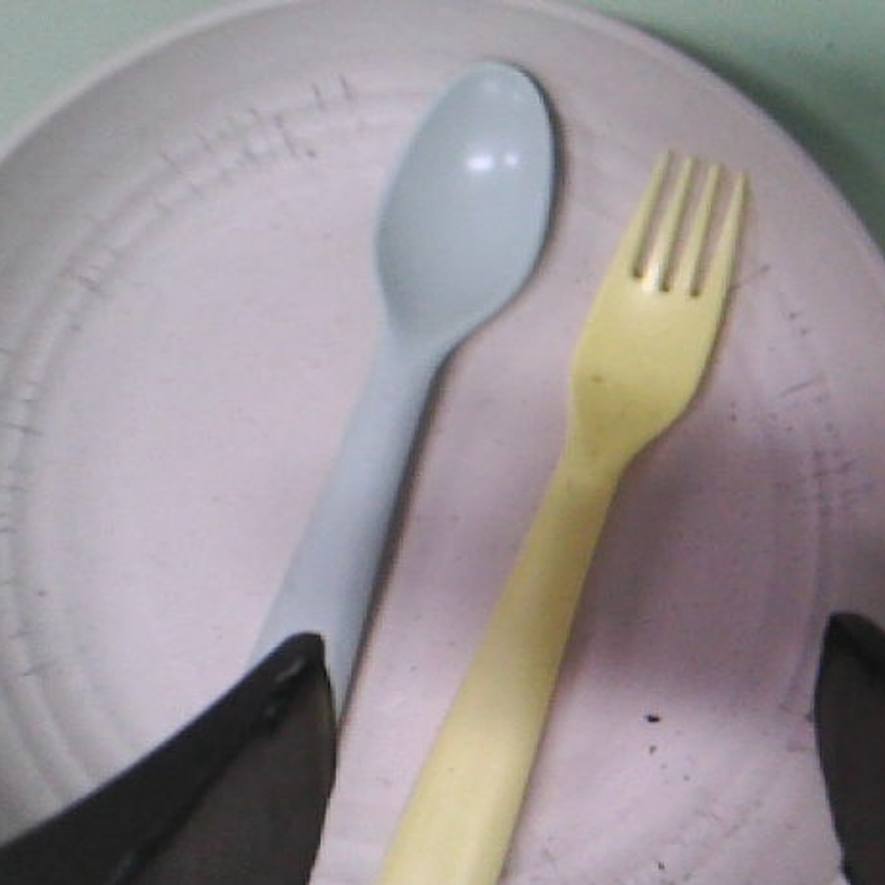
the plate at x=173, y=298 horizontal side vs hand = Left
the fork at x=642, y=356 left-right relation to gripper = Right
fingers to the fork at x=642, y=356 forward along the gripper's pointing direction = 8 cm
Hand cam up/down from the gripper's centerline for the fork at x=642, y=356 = Up
